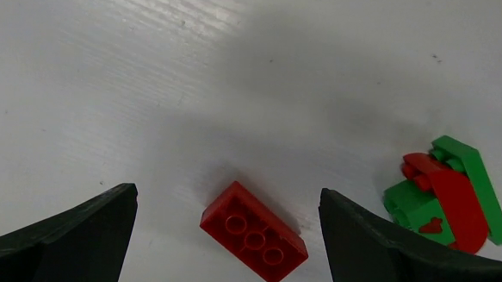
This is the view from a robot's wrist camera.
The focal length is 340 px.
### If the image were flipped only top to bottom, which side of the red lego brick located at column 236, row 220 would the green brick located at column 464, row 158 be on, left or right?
right

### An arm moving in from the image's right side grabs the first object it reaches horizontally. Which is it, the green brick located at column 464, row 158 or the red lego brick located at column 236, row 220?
the green brick

